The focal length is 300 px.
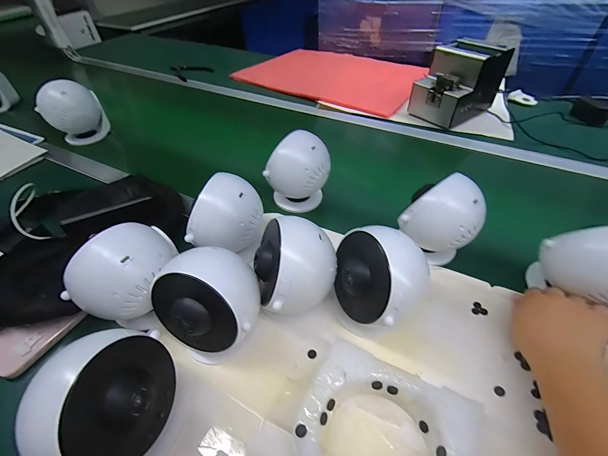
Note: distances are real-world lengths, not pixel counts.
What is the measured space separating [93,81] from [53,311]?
1296 mm

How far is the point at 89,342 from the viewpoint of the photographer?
24.0 cm

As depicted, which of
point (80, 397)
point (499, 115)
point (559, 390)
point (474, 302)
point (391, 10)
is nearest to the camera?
point (80, 397)

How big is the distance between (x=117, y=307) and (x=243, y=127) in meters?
1.608

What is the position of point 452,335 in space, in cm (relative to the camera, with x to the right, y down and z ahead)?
(18.0, 13.0, 35.8)

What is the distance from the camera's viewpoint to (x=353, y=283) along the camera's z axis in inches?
12.17

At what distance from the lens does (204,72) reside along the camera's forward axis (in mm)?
996

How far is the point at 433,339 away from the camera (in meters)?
0.355

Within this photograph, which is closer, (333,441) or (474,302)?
(333,441)

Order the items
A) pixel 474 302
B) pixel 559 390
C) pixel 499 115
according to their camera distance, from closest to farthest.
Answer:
1. pixel 559 390
2. pixel 474 302
3. pixel 499 115

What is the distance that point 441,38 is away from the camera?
0.949m

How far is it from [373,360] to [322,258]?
115mm

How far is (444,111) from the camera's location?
692 millimetres

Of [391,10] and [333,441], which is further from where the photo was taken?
[391,10]

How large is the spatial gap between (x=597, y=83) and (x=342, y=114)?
73.7 cm

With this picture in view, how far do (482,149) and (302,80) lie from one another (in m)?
0.726

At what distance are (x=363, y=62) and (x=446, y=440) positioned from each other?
1.174 metres

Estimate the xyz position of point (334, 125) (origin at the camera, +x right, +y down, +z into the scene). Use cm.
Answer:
(13.9, -46.5, 134.3)

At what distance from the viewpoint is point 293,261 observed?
0.970 ft

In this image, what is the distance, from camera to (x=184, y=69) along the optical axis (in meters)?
0.997

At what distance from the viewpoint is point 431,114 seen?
2.359 ft

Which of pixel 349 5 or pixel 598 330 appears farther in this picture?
pixel 349 5

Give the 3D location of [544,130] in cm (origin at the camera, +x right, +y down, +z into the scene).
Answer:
(54.6, -22.2, 67.2)
